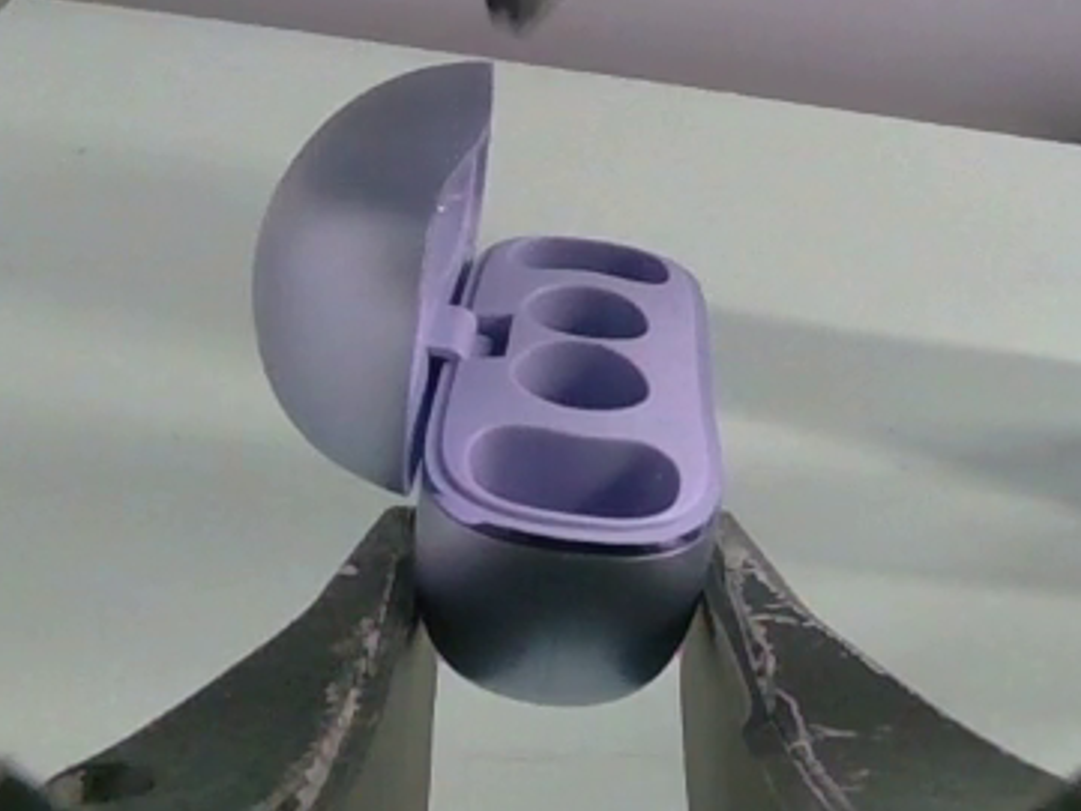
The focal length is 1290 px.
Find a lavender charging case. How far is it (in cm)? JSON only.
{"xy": [495, 381], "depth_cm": 12.0}
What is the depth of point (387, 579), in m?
0.115
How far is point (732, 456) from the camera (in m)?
0.567
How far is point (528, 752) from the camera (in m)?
0.083
